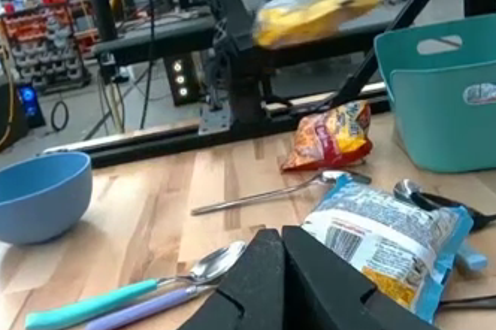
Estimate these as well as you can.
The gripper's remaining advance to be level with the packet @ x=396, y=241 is 19.2 cm.
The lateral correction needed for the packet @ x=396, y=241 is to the right.
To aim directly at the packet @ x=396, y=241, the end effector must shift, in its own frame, down.
